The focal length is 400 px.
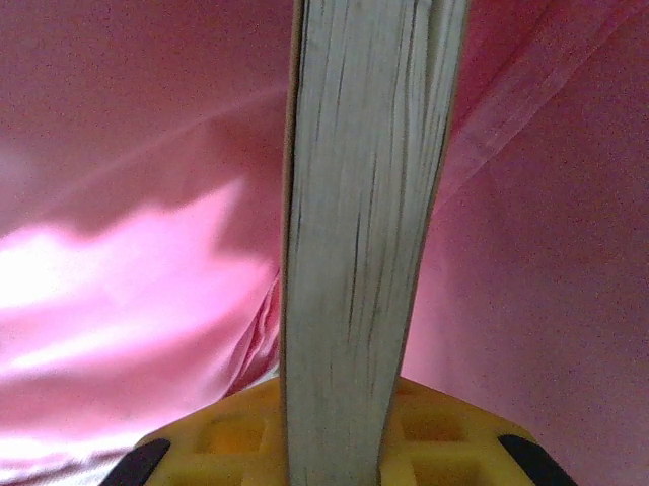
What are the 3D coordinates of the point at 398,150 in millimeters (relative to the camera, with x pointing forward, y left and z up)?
(50, -9, 12)

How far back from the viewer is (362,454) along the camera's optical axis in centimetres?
5.5

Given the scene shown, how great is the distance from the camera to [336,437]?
54mm

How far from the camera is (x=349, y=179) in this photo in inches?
1.95

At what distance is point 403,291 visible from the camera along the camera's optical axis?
2.08 inches

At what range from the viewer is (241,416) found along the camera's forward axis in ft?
0.234

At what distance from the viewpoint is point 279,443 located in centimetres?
6.2

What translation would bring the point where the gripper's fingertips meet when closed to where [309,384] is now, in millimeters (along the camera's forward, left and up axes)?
(-41, 4, 17)

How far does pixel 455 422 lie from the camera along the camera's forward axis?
0.069 metres

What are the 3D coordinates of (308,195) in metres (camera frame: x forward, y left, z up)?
(0.049, 0.002, 0.006)

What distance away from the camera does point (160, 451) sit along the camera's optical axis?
60 mm

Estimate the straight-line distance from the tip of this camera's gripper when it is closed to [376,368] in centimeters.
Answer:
4.4

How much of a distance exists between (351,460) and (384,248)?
3.0 centimetres

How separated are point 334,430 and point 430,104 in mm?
45

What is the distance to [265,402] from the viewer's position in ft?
0.248

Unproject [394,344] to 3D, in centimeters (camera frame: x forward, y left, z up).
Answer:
(5.4, -0.9, -1.4)
